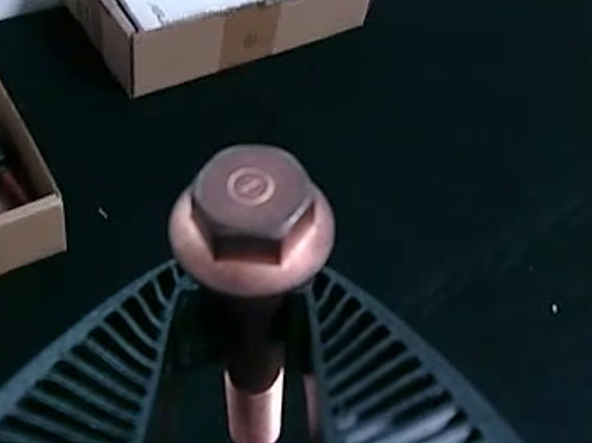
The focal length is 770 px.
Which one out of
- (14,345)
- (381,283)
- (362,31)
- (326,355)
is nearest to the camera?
(326,355)

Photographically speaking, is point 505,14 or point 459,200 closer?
point 459,200

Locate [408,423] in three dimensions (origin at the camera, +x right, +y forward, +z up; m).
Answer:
(0.013, 0.092, -0.024)

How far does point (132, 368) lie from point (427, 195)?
364 millimetres

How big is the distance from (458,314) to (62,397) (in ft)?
1.08

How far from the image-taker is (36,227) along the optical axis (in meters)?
0.36

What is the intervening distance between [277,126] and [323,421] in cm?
38.0

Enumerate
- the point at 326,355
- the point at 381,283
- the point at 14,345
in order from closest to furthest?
the point at 326,355, the point at 14,345, the point at 381,283

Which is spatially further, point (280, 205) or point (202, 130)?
point (202, 130)

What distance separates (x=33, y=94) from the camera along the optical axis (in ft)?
1.47

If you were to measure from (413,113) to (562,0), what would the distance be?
0.20m

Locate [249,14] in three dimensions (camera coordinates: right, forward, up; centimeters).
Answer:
(-2.8, 45.9, 12.6)

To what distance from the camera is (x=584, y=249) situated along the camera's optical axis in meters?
0.44

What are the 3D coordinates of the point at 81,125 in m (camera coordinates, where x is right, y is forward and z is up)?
(-0.123, 0.440, 0.055)

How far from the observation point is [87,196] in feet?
1.35

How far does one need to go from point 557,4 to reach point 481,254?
10.67 inches

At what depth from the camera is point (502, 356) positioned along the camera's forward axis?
393 mm

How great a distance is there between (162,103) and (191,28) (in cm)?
5.0

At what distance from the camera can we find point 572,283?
16.81 inches

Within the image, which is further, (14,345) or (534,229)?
(534,229)

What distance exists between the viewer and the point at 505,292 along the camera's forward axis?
41.7 cm

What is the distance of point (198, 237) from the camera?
0.349 feet

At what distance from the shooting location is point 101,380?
97 millimetres
